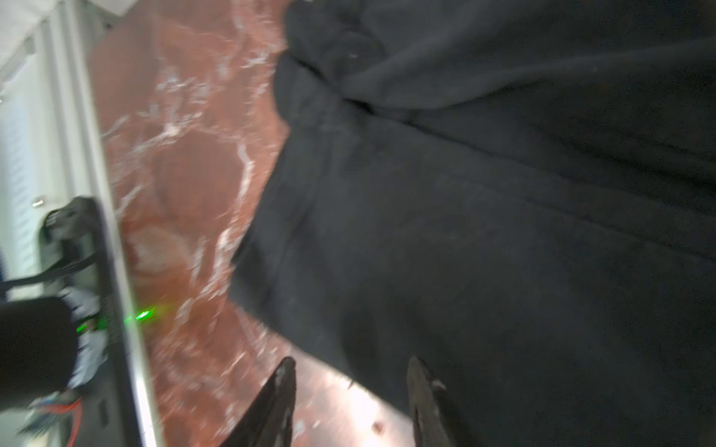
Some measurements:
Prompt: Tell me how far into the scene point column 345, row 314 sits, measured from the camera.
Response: 13 centimeters.

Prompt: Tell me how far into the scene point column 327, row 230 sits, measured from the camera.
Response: 14 centimeters.

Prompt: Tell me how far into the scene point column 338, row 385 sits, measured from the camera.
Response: 13 centimeters.

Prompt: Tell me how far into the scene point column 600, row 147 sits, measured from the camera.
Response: 10 centimeters.

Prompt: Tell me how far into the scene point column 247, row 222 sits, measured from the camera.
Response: 16 centimeters.

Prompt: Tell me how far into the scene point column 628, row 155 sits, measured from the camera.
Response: 10 centimeters.

